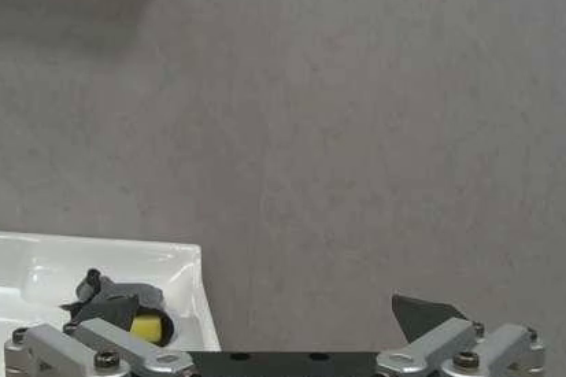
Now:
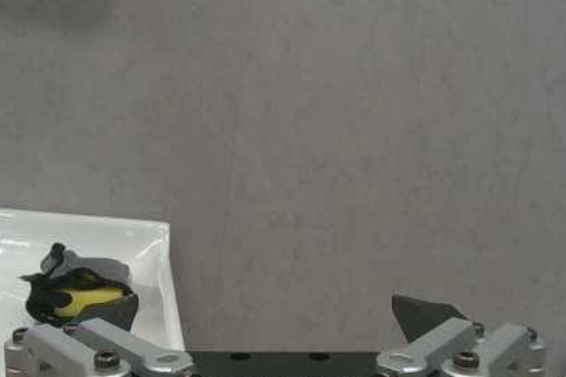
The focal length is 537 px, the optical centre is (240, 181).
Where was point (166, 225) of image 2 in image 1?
[197, 248]
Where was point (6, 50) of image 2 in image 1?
[38, 78]
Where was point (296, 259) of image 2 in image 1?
[327, 279]
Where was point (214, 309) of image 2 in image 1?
[246, 330]
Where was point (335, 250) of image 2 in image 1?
[365, 269]
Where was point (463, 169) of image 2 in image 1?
[493, 185]
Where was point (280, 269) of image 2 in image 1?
[310, 289]
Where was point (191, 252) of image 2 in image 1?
[222, 274]
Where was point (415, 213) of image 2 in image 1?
[445, 230]
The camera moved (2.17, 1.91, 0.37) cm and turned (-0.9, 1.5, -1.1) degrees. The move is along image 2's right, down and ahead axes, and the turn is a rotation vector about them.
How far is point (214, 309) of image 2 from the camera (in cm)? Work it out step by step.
Same point in image 1: (246, 330)
Lens distortion: small
With the camera's turn undone = (246, 330) rotated by (0.9, -1.5, 1.1) degrees = (229, 321)
Shift in x = 229 - 214 = 15 px
Pixels from centre = 229 - 240 = -11 px
Depth = (focal length * move right - pixels from centre * move ahead) / shift = (537 * 2.17 - (-11) * 0.37) / 15 = (1165.29 - (-4.07)) / 15 = 1169.36 / 15 = 78.0 cm
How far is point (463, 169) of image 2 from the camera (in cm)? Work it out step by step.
Same point in image 1: (493, 185)
Lens distortion: small
With the camera's turn undone = (493, 185) rotated by (0.9, -1.5, 1.1) degrees = (476, 181)
Shift in x = 476 - 463 = 13 px
Pixels from centre = 476 - 240 = 236 px
Depth = (focal length * move right - pixels from centre * move ahead) / shift = (537 * 2.17 - 236 * 0.37) / 13 = (1165.29 - 87.32) / 13 = 1077.97 / 13 = 82.9 cm
